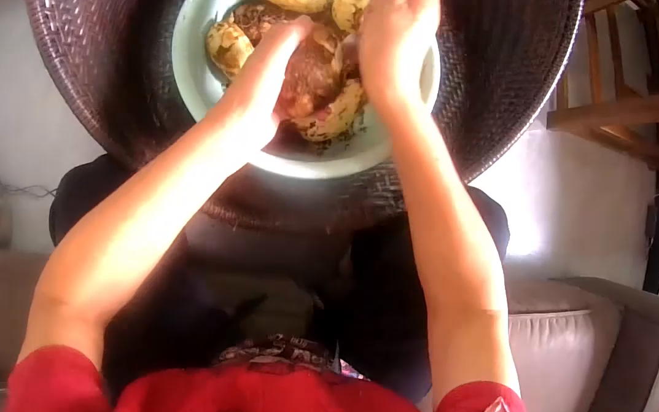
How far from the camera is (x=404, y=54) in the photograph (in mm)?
279

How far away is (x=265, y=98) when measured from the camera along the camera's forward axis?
301mm

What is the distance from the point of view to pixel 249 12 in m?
0.398

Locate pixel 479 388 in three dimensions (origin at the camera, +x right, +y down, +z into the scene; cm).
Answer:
(12.3, 14.3, 26.0)

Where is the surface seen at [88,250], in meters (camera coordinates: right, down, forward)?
(-0.198, 0.036, 0.265)

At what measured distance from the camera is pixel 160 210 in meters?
0.292

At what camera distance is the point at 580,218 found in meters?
1.040

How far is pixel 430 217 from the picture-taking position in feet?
1.085

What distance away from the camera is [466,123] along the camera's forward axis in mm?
499

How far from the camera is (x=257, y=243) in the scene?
803 millimetres

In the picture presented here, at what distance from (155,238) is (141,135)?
0.524ft

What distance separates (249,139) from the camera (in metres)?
0.317

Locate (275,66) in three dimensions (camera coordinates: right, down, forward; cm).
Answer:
(-4.2, -11.3, 29.1)
